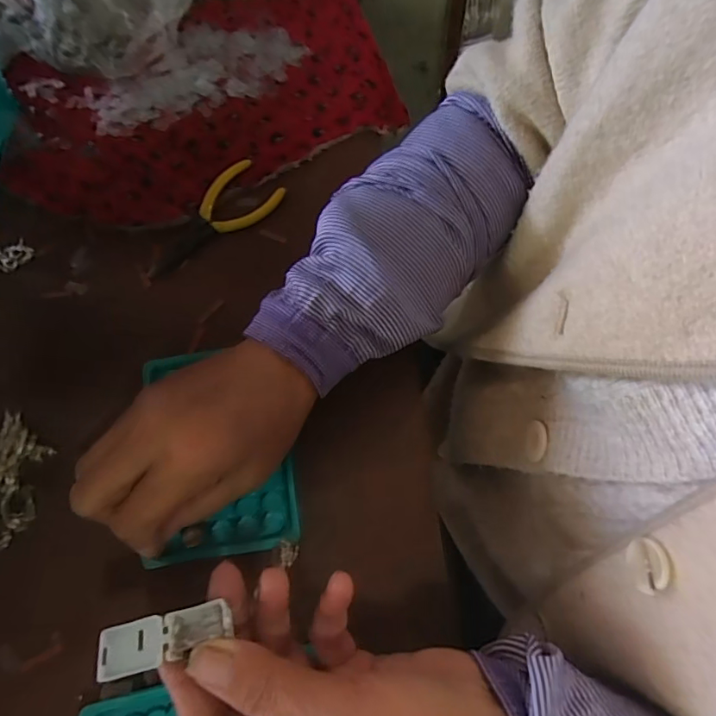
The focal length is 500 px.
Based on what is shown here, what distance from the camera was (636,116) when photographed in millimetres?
219

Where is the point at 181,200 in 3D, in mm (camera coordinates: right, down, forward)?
(-141, -125, 400)

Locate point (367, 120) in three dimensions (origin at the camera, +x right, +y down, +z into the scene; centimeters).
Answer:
(0.8, -20.5, 43.3)

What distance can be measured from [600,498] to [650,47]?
0.204 meters

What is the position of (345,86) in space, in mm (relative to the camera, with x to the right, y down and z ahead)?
(-11, -240, 443)

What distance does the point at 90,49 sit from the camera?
0.464 m

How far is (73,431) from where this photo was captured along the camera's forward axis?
32.8 centimetres

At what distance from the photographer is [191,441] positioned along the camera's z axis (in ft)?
0.806

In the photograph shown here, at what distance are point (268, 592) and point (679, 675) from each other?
0.552 feet

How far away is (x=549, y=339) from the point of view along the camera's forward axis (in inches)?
10.13

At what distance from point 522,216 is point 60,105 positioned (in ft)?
1.410

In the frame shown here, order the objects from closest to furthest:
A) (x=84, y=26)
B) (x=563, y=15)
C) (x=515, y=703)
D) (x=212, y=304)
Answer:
(x=515, y=703) < (x=563, y=15) < (x=212, y=304) < (x=84, y=26)

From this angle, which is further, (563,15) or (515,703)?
(563,15)

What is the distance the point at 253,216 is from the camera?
39.8 cm

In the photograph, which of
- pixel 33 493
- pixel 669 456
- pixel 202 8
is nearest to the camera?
pixel 669 456

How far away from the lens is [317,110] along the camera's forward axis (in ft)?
1.417

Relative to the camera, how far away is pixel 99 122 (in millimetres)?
445

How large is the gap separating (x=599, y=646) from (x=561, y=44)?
0.300 meters

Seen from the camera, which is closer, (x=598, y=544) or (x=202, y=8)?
(x=598, y=544)

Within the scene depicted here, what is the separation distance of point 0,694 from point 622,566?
1.094ft

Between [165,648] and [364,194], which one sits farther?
[364,194]

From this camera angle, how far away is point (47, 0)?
0.434 meters

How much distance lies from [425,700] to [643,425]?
147mm
